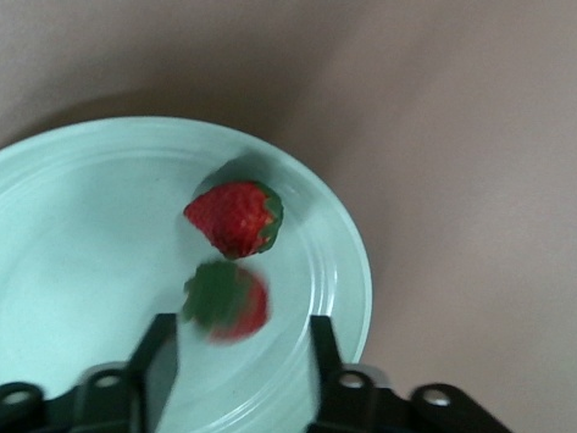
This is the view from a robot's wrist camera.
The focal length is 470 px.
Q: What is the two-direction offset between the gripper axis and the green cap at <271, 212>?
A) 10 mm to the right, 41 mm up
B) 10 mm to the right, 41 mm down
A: A
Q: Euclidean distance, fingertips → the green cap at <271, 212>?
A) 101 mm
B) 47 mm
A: B
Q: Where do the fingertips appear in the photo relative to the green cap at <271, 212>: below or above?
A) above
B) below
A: B
